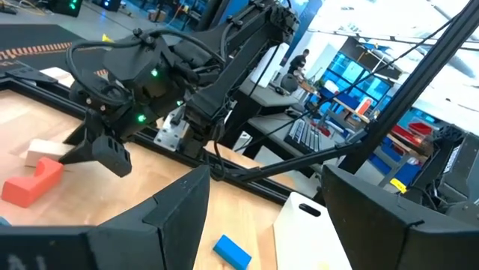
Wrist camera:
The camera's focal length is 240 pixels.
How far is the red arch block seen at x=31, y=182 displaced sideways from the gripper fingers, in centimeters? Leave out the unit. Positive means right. -26.6
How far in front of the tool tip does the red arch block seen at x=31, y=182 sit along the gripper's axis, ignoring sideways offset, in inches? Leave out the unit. 6.2
